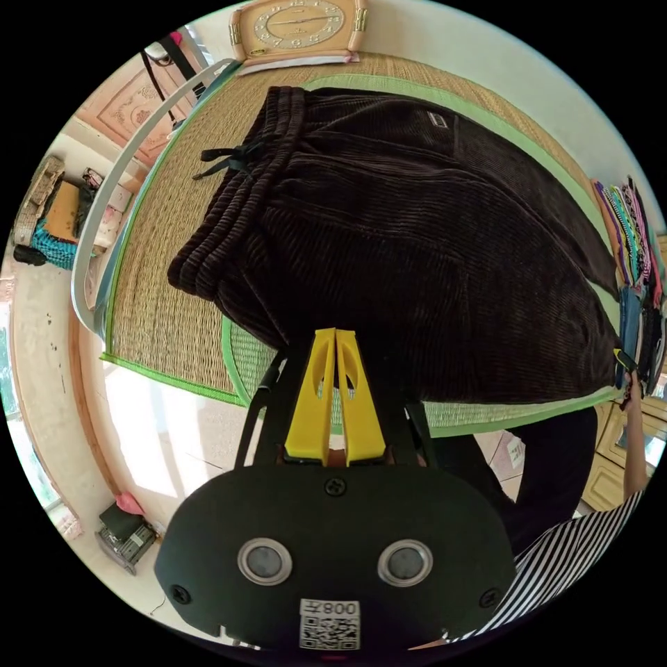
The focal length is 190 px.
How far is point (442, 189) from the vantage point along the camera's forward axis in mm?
185

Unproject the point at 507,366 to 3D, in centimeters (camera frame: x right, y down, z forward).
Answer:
(24.2, 3.7, 21.4)

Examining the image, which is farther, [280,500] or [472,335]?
[472,335]

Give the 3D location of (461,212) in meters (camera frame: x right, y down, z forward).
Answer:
(0.160, -0.164, 0.190)

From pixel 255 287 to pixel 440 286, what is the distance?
211 millimetres

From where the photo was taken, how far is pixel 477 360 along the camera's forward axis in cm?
21.4

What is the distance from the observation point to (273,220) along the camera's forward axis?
7.31 inches

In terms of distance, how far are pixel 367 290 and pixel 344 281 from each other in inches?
1.07

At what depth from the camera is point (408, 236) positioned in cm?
20.2

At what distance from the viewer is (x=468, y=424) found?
0.768 feet

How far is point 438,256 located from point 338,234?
12.2 centimetres

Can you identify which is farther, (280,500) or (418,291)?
(418,291)

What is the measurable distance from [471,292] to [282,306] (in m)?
0.229

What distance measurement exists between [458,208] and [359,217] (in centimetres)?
13.4

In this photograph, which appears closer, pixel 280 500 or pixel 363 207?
pixel 280 500

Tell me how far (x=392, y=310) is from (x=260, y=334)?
0.148 meters

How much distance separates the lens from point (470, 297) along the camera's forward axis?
0.209 meters

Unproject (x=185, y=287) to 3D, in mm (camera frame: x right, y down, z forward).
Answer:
(-167, -58, 172)

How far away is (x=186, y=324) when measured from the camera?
238mm

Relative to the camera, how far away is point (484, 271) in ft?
0.666

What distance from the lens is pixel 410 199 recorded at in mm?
196
